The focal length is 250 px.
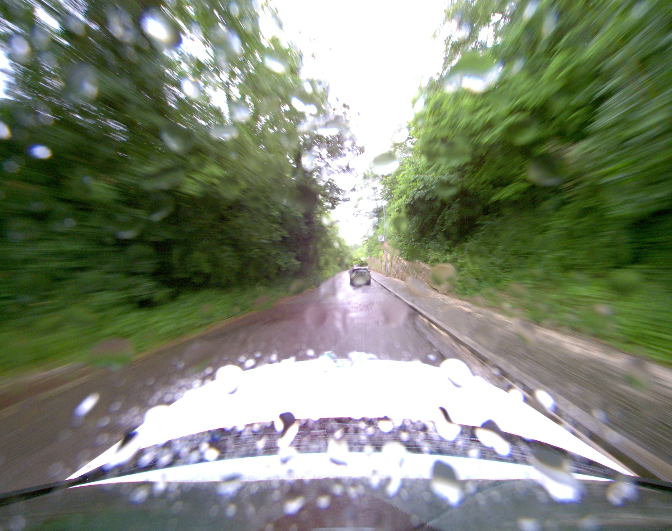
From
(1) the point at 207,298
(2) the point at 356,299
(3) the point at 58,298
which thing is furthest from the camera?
(2) the point at 356,299

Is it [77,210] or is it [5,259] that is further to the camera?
[77,210]

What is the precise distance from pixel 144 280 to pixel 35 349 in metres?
2.02

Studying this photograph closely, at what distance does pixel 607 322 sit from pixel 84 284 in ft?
29.9

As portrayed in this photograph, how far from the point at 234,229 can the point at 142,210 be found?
14.6 ft

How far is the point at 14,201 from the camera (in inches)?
160

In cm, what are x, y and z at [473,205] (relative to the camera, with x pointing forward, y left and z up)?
(1419, -750, 323)

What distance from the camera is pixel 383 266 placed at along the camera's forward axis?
32313 mm

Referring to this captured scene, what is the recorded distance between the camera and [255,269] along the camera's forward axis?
37.9 feet

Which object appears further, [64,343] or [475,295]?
[475,295]

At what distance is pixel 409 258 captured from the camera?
19458 millimetres

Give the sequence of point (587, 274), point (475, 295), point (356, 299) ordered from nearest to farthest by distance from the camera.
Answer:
point (587, 274)
point (475, 295)
point (356, 299)

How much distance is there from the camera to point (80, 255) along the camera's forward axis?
4617 millimetres

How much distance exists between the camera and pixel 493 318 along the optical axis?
18.6ft

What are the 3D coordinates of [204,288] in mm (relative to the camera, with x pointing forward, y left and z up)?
(9058, 4901, -864)

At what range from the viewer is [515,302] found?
21.4ft

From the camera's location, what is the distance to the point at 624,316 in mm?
3979

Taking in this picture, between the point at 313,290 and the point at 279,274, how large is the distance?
2.38 metres

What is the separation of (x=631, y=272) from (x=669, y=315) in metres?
1.93

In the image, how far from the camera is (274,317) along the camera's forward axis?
763 centimetres

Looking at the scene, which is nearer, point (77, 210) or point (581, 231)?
point (77, 210)

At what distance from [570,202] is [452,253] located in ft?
18.7

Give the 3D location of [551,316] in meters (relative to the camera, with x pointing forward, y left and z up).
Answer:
(5.14, -4.31, -1.06)
